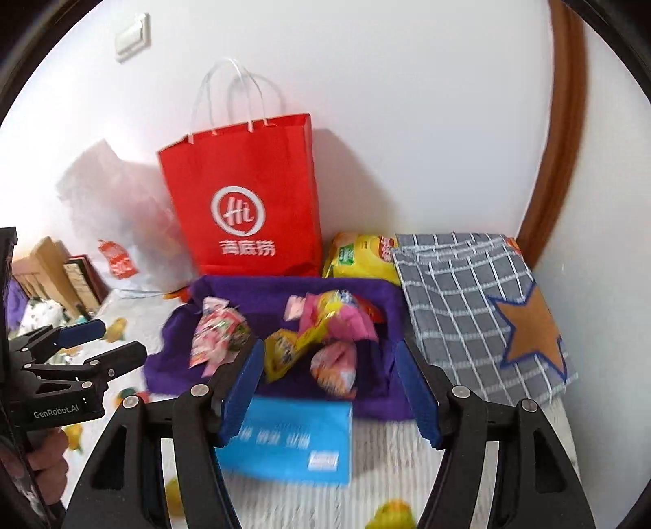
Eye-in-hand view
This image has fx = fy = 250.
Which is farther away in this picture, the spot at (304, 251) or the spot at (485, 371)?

the spot at (304, 251)

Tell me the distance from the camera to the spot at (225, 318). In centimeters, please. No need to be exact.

31 cm

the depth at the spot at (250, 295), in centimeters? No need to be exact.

41 cm

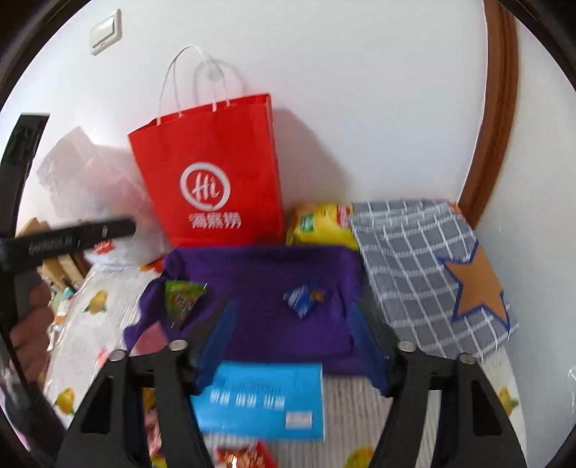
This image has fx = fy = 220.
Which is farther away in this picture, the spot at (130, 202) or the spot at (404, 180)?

the spot at (404, 180)

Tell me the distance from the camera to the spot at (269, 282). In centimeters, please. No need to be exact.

36 cm

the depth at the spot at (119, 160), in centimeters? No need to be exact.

34 cm

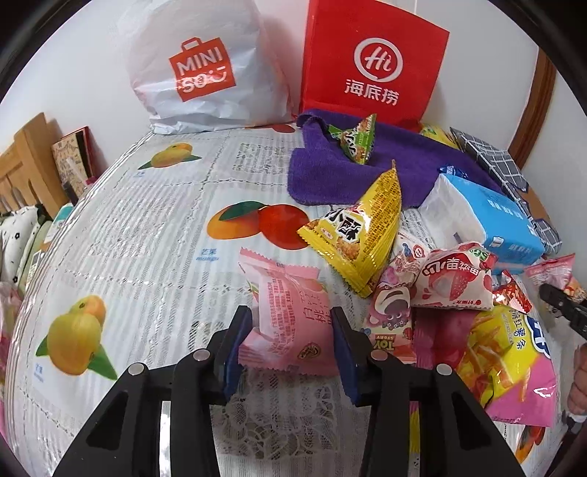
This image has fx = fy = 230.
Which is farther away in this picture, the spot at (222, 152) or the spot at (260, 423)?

the spot at (222, 152)

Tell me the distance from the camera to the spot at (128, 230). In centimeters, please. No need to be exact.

16 cm

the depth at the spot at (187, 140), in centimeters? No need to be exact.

28 cm

